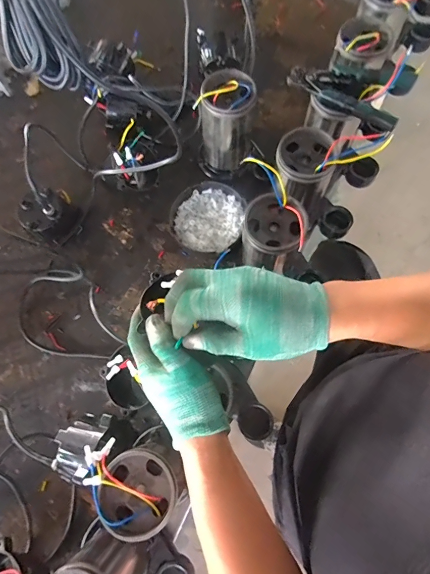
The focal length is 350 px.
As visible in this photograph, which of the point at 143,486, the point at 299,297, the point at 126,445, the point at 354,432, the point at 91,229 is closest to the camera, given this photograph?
the point at 299,297

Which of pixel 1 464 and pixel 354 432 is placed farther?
pixel 1 464

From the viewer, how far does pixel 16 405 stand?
0.602m

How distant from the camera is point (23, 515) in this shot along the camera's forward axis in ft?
1.811

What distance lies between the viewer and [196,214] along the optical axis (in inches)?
26.51

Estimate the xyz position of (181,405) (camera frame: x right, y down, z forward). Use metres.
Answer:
(-0.031, 0.110, 0.323)

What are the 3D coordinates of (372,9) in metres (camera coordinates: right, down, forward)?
(0.281, -0.493, 0.617)

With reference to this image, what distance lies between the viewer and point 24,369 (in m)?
0.620

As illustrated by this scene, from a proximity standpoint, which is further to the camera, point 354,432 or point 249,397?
point 249,397

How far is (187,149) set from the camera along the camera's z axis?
750 mm

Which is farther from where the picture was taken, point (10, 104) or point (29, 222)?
point (10, 104)

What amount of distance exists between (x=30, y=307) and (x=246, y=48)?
27.34 inches

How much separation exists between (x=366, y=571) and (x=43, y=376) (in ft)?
1.850

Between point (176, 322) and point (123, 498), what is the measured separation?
24.7 centimetres

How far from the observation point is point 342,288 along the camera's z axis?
0.323m

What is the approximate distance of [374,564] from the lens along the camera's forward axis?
21.8 centimetres

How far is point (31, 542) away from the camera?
0.527 metres

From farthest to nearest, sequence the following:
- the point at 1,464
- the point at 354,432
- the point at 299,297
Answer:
the point at 1,464 > the point at 354,432 > the point at 299,297

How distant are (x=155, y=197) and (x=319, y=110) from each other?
1.134ft

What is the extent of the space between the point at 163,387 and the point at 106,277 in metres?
0.390

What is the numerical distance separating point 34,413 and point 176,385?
0.407m

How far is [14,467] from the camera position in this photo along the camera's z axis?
572mm

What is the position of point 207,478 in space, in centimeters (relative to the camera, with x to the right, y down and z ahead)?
(-0.6, 16.8, 30.5)
